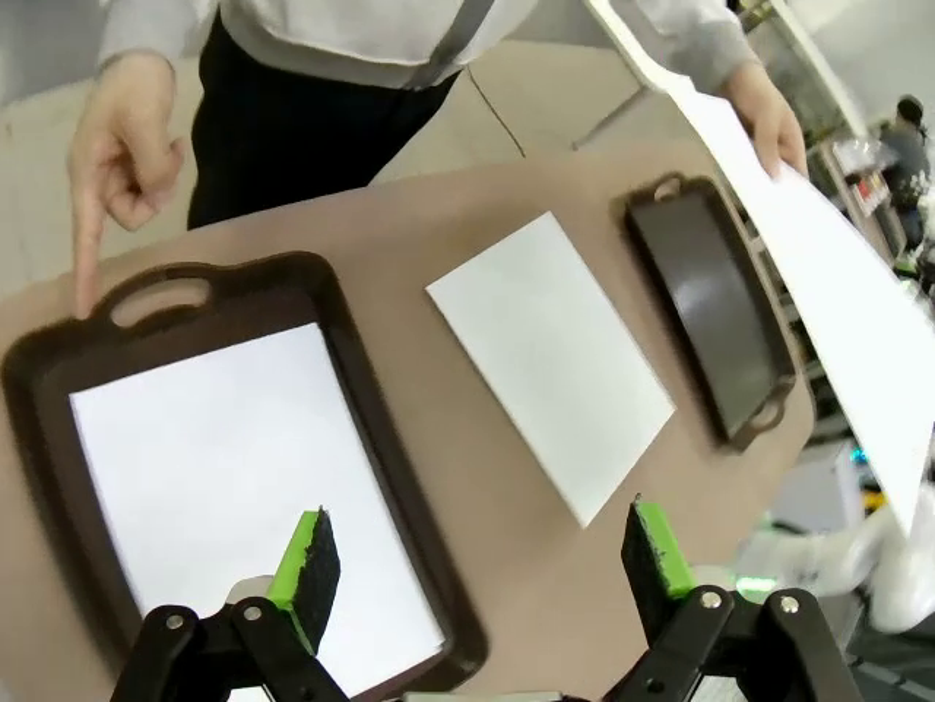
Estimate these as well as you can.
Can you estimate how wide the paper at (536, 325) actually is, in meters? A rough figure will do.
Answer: My estimate is 0.30 meters.
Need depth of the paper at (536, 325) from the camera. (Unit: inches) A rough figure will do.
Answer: It's about 22 inches away.
